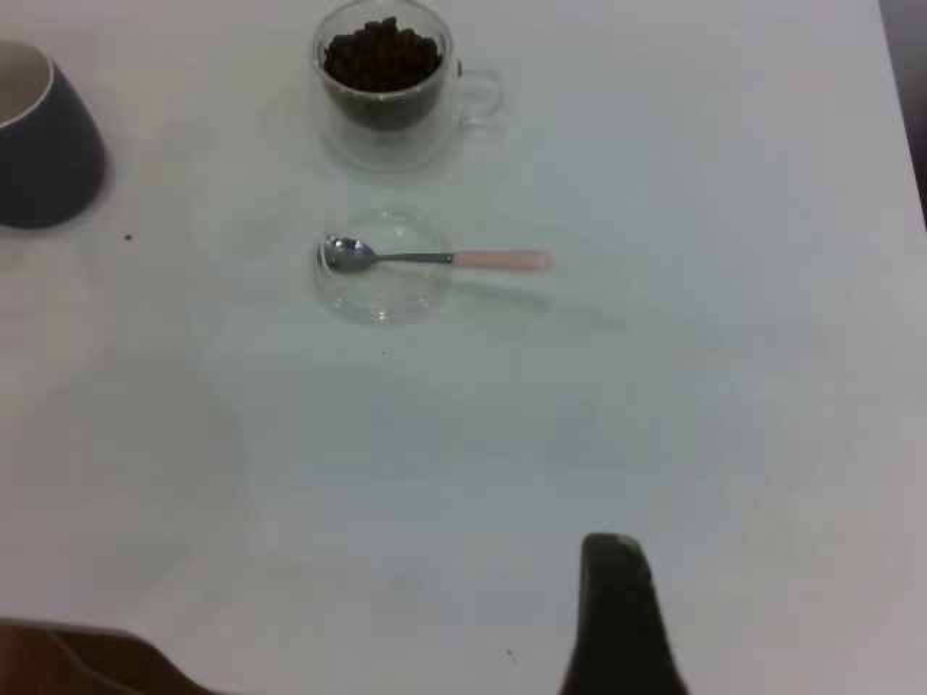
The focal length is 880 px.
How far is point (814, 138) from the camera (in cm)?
61.1
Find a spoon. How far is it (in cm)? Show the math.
Position in the image: (345, 254)
Edge pixels: (323, 255), (548, 255)
Size in pixels = 548 − 323 = 225 px
Real size ≈ 14.2 cm
Distance = focal length × real size ÷ size in pixels = 880 × 14.2 ÷ 225 = 55.5 cm
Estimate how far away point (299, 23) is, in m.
0.666
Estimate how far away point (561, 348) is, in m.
0.530
